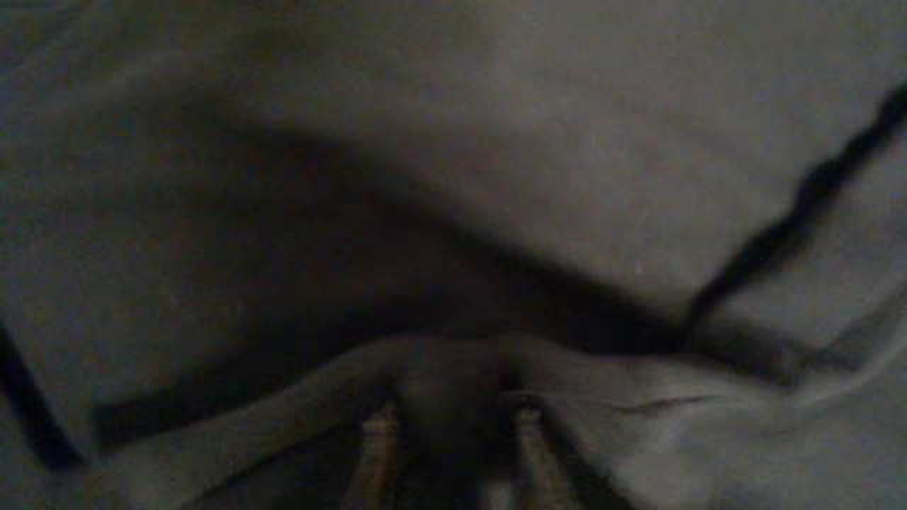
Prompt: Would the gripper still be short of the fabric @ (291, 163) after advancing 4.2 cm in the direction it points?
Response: Yes

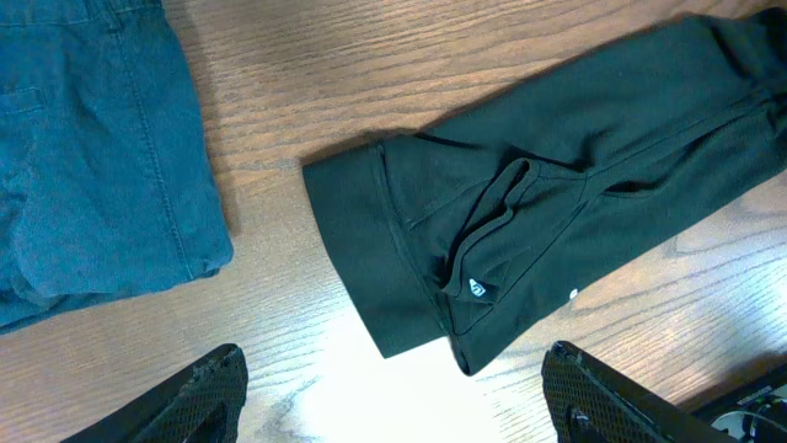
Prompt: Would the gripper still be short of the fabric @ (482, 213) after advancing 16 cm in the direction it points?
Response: Yes

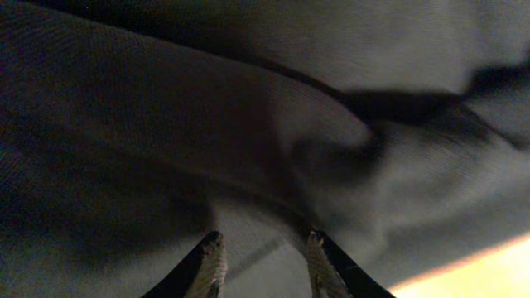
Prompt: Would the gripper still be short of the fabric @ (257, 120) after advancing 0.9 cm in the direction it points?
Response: Yes

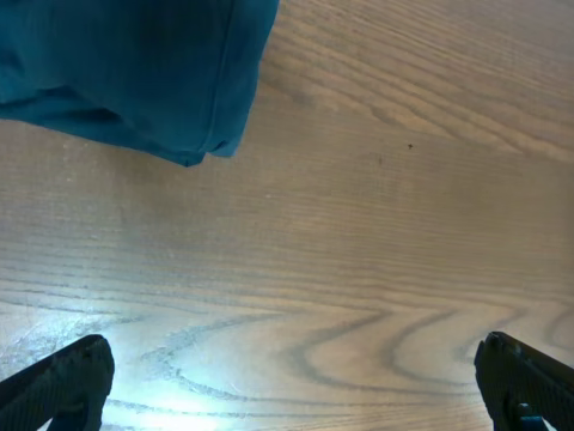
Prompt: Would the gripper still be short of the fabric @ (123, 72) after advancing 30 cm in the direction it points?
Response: No

